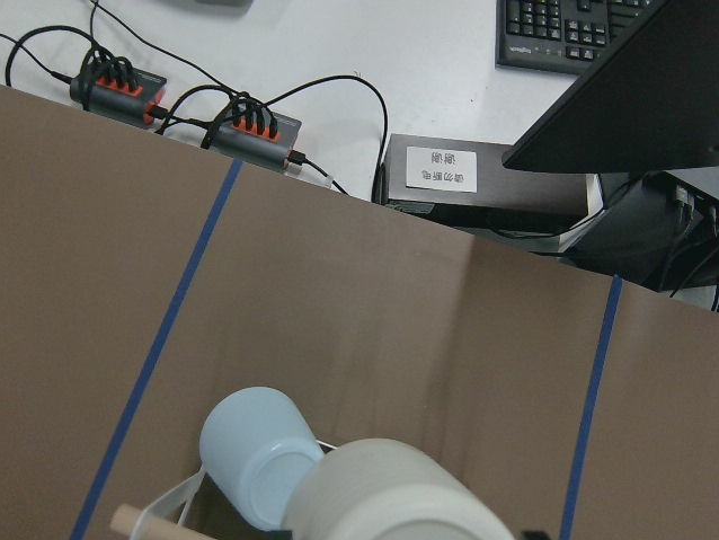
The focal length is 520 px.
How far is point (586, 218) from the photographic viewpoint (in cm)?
64.4

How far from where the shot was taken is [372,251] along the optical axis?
512 mm

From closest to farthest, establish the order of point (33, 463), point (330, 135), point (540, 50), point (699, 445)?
point (33, 463)
point (699, 445)
point (330, 135)
point (540, 50)

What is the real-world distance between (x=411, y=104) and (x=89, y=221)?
40.7cm

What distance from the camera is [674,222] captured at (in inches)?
24.11

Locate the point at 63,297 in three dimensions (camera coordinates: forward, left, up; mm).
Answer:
(475, 270, -25)

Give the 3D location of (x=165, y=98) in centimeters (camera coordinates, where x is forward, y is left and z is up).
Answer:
(64.0, 23.9, 21.1)

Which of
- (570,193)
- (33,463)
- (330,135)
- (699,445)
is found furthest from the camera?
(330,135)

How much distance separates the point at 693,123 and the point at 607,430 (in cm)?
28.1

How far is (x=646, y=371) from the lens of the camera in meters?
0.505

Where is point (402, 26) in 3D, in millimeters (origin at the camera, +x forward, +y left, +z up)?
(706, -59, 331)

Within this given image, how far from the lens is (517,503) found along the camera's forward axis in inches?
18.27

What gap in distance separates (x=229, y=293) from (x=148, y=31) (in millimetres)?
404

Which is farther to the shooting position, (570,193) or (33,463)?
(570,193)

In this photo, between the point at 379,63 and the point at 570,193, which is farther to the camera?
the point at 379,63

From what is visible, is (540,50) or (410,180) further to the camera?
(540,50)

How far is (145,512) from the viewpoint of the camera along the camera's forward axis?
283mm

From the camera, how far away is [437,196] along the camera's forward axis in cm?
57.2

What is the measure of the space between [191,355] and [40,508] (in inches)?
6.68

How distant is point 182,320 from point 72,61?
399 millimetres

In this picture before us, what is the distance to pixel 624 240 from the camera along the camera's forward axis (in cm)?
60.6

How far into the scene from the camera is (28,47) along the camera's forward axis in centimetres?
64.7

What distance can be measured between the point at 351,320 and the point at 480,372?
0.432 feet
